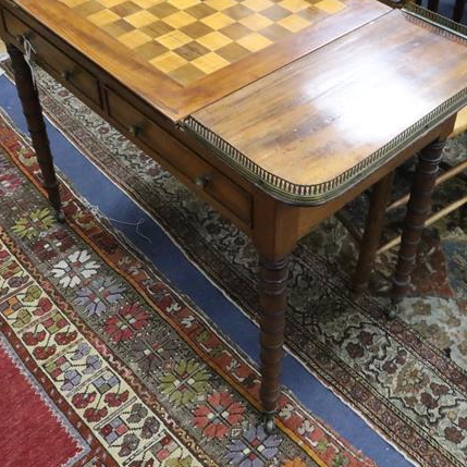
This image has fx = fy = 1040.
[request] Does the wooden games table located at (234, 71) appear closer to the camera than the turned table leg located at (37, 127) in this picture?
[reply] Yes.
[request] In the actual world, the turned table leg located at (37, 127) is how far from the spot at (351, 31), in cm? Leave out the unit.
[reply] 86.0
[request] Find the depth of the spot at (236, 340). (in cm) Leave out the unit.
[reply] 234.2
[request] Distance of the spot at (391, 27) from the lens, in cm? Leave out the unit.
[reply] 201.2
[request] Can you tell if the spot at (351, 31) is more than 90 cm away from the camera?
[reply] Yes.
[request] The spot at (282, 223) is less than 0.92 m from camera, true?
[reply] No.
